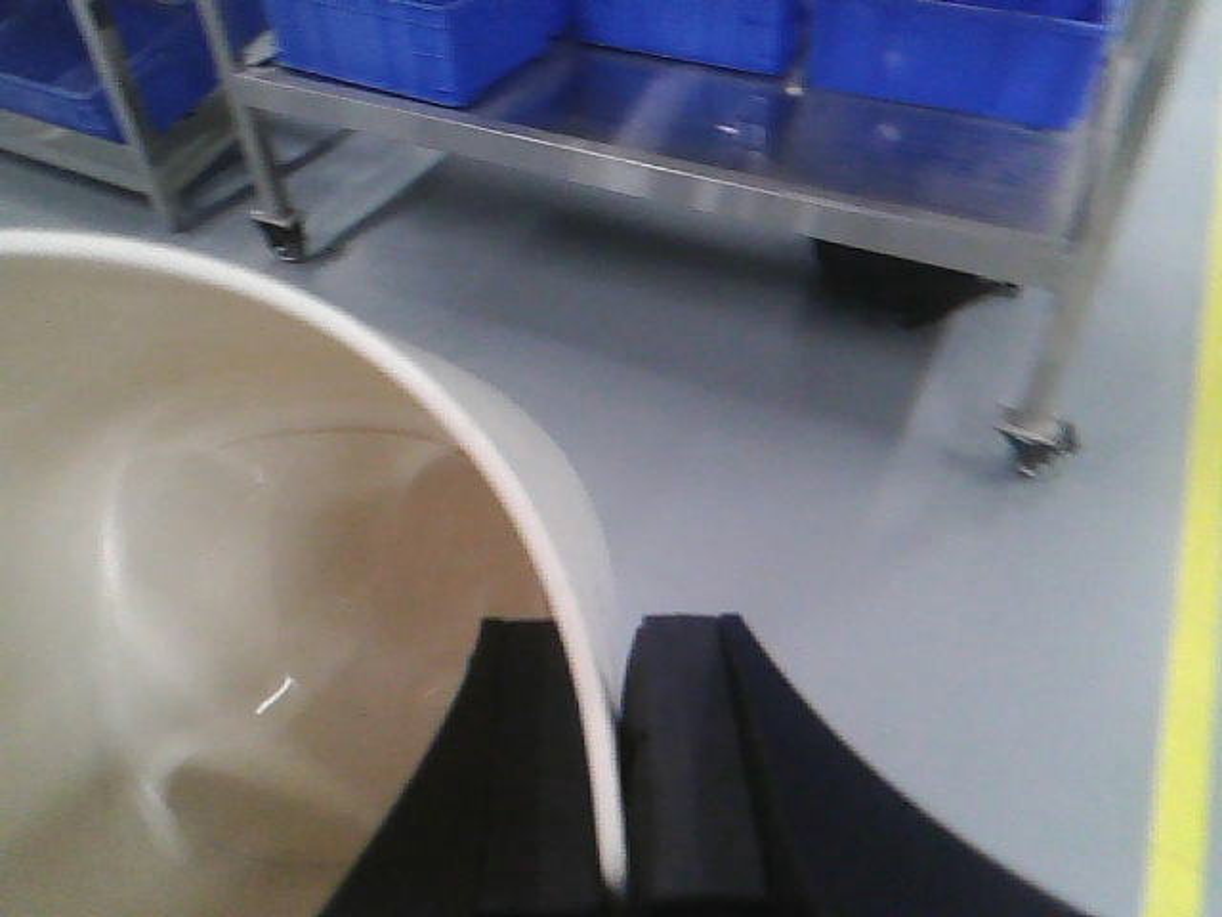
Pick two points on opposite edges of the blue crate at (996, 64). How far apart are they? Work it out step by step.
Physical span ≈ 41.4 cm
Opposite edges: (810, 64), (1100, 64)
Span in pixels = 1100 - 810 = 290 px
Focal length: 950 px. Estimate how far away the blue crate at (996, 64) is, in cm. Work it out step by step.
Depth = focal length × physical span / span in pixels = 950 × 41.4 / 290 = 135.6 cm
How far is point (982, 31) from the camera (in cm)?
136.3
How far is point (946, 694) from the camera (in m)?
1.152
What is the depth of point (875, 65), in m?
1.467
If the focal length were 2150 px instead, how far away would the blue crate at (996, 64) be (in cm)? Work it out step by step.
Depth = focal length × physical span / span in pixels = 2150 × 41.4 / 290 = 306.9 cm
